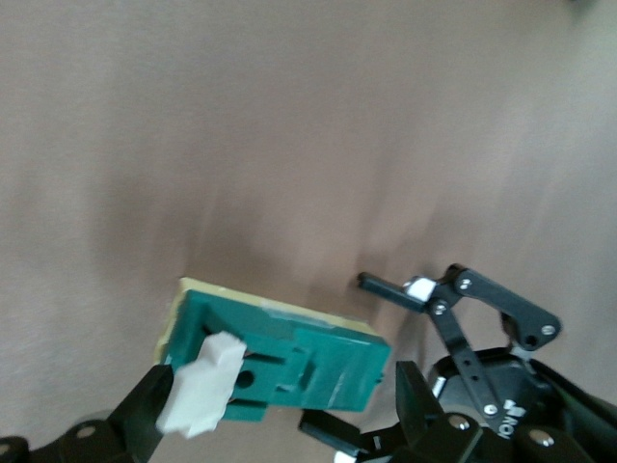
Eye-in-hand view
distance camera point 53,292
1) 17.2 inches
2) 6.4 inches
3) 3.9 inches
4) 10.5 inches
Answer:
2
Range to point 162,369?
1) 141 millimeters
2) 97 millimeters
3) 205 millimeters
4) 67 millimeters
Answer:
1
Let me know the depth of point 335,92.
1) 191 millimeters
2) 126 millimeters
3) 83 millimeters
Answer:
1
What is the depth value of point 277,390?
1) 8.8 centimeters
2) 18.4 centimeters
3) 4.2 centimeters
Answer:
2
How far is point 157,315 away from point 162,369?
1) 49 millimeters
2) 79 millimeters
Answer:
1
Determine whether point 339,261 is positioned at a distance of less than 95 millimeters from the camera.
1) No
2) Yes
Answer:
1
